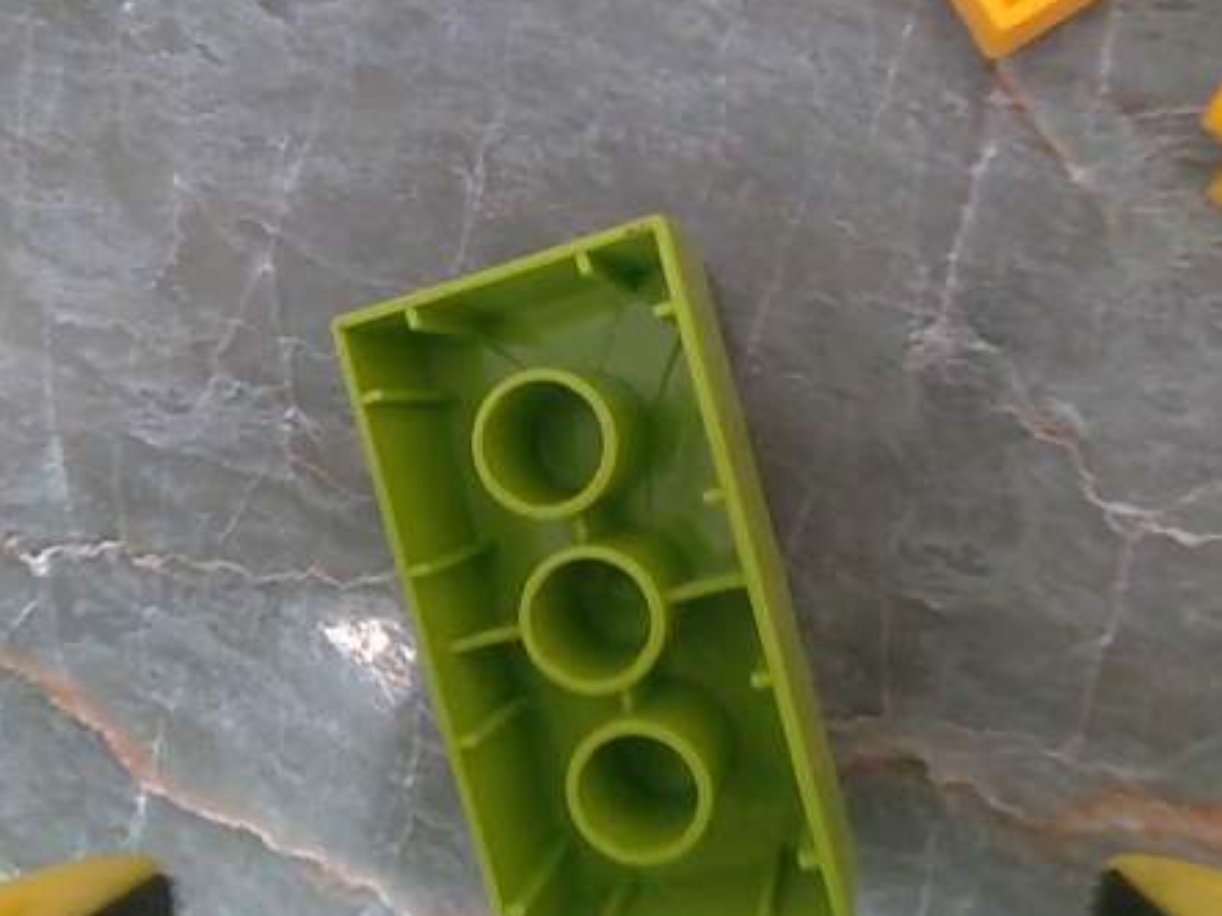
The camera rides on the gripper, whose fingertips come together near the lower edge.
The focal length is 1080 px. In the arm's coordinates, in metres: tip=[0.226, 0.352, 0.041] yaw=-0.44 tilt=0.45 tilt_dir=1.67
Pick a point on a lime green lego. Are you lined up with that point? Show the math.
Lime green lego: at (599, 605)
Where the gripper would land: (646, 878)
Error right in the picture ≈ -0.008 m
Error up in the picture ≈ 0.023 m
Picture right, in the arm's axes = (cos(yaw), sin(yaw)) = (cos(-0.44), sin(-0.44)) = (0.905, -0.426)
Picture up, in the arm's axes = (-sin(yaw), cos(yaw)) = (0.426, 0.905)
Move = error right × picture right + error up × picture up = -0.008 × (0.905, -0.426) + 0.023 × (0.426, 0.905) = (0.003, 0.024) m
Goal = tip + move = (0.226, 0.352) + (0.003, 0.024) = (0.229, 0.376) m
Distance to move = √(0.003² + 0.024²) = 0.024 m
Lined up (within 0.02 m)? 0.024 ≥ 0.02, so no
